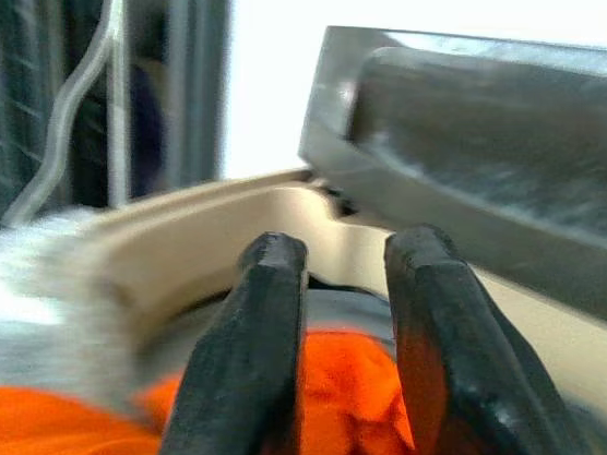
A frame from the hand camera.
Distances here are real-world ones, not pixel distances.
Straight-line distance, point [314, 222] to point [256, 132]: 36 cm.
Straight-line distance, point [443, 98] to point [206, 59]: 51 cm.
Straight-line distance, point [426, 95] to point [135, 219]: 26 cm.
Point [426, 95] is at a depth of 38 cm.
